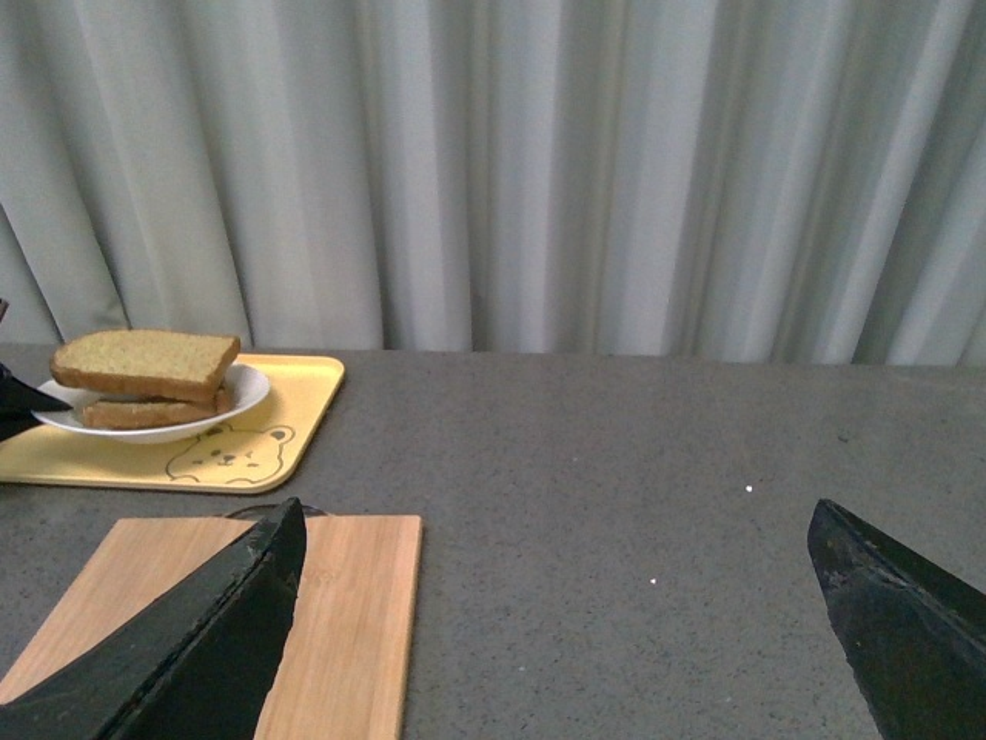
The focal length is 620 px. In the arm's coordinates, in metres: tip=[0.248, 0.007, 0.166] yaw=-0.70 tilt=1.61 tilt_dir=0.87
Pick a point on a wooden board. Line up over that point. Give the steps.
Wooden board: pixel (341, 682)
Where the gripper would land: below the image
Offset right in the image ≈ -0.104 m
Offset up in the image ≈ 0.153 m
Image right, in the arm's axes = (cos(yaw), sin(yaw)) = (cos(-0.70), sin(-0.70)) = (0.765, -0.644)
Image up, in the arm's axes = (-sin(yaw), cos(yaw)) = (0.644, 0.765)
Move = offset right × image right + offset up × image up = -0.104 × (0.765, -0.644) + 0.153 × (0.644, 0.765) = (0.019, 0.184) m
Goal = tip + move = (0.248, 0.007) + (0.019, 0.184) = (0.267, 0.191) m
Length of the move = √(0.019² + 0.184²) = 0.185 m
Already lined up (within 0.02 m)? 0.185 ≥ 0.02, so no
